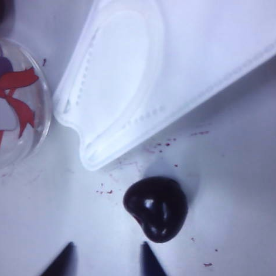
| width across the cherry located at [156, 207] | 2.5 centimeters |
| the cherry located at [156, 207] ↔ the white face mask located at [177, 65] distance | 6.1 centimeters |
| the white face mask located at [177, 65] depth | 10.0 centimeters |
